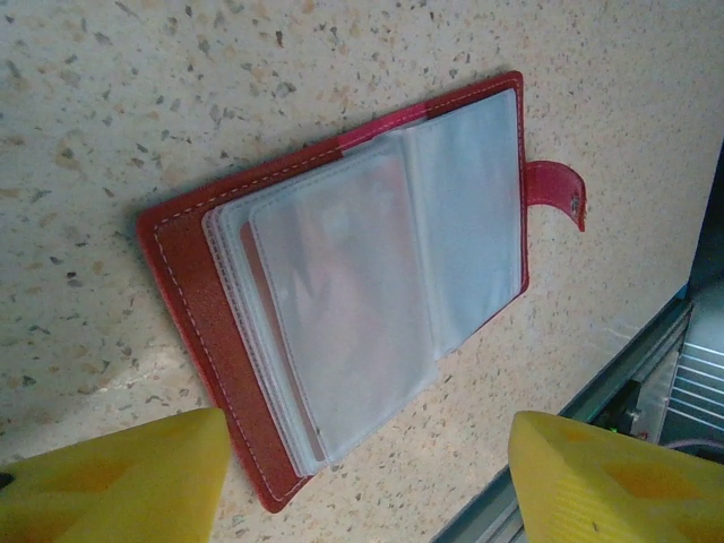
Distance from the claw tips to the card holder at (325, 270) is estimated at 4.8 cm.
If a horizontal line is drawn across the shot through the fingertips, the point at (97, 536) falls below it.
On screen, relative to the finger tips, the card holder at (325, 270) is higher.
